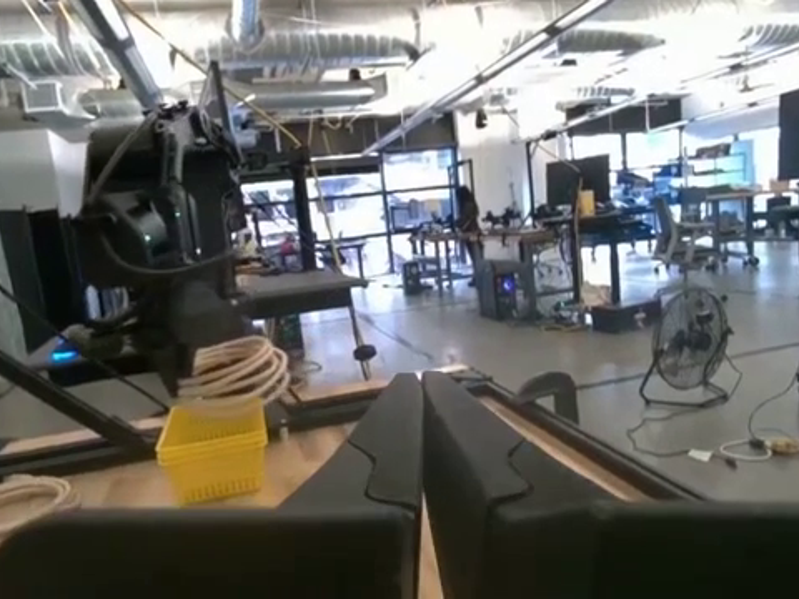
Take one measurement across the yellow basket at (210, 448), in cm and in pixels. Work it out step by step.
Actual size ≈ 10.8 cm
Edges: (157, 457), (263, 449)
Apparent size = √((263 - 157)² + (457 - 449)²) = 106 px
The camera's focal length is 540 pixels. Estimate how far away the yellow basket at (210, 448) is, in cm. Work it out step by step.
Distance = focal length · actual size / apparent size = 540 · 10.8 / 106 = 55.0 cm
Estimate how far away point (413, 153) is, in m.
5.493
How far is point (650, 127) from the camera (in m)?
5.227
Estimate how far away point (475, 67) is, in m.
4.971
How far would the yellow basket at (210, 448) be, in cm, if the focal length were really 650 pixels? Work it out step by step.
Distance = focal length · actual size / apparent size = 650 · 10.8 / 106 = 66.2 cm
